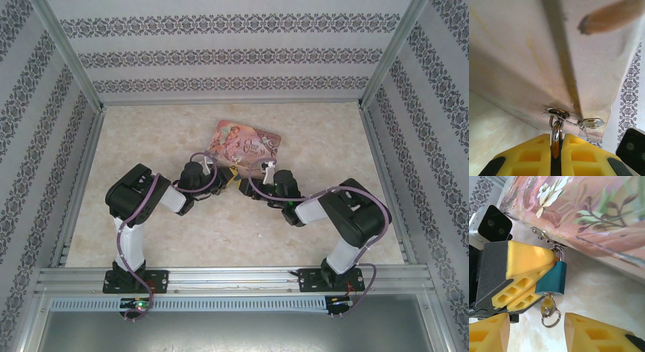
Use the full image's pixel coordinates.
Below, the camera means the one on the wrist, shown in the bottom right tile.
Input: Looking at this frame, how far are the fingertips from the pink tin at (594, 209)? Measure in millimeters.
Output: My estimate: 72 millimeters.
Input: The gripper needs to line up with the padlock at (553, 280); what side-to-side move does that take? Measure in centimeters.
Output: 1.2 centimeters to the right or so.
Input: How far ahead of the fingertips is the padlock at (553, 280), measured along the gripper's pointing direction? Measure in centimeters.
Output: Around 2.0 centimeters to go.
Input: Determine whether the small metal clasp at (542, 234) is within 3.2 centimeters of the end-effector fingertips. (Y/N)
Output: N
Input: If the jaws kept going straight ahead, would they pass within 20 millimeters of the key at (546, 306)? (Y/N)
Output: Y
